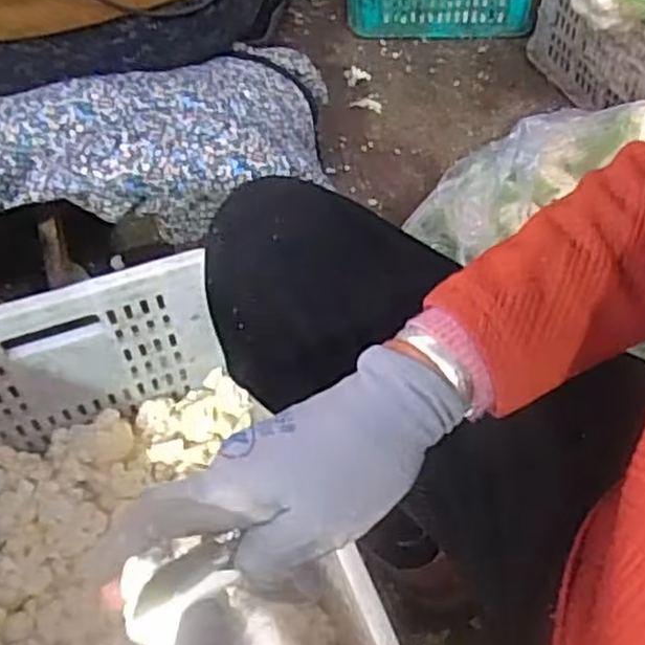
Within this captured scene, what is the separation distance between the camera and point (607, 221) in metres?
0.342

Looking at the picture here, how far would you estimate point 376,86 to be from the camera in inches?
50.45

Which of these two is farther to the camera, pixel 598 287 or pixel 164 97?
pixel 164 97

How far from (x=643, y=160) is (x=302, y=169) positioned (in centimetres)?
38.6

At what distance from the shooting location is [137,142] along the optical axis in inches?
26.39

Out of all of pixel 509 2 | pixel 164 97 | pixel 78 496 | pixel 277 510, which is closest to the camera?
pixel 277 510

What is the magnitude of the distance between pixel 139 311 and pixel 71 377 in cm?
11.1

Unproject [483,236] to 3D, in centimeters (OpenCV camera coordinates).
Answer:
(18.5, -10.0, 84.4)

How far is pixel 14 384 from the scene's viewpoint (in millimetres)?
801

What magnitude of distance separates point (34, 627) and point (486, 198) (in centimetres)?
62.9

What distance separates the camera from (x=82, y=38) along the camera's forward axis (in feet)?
2.266

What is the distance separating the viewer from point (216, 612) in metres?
0.324

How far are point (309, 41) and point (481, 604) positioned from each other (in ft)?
3.275

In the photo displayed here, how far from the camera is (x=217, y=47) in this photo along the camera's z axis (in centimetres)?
78.1

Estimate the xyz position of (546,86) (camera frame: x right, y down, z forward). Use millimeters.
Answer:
(395, -418, 1271)

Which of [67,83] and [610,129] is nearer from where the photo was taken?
[67,83]

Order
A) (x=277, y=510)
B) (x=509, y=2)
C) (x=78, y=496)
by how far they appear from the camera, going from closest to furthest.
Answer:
(x=277, y=510) < (x=78, y=496) < (x=509, y=2)

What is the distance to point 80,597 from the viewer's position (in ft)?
2.438

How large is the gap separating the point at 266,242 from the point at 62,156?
0.956 ft

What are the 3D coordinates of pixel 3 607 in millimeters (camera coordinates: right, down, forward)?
(-294, 265, 783)

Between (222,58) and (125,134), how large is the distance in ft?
0.527

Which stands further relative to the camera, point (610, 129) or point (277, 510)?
point (610, 129)

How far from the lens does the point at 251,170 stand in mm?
672
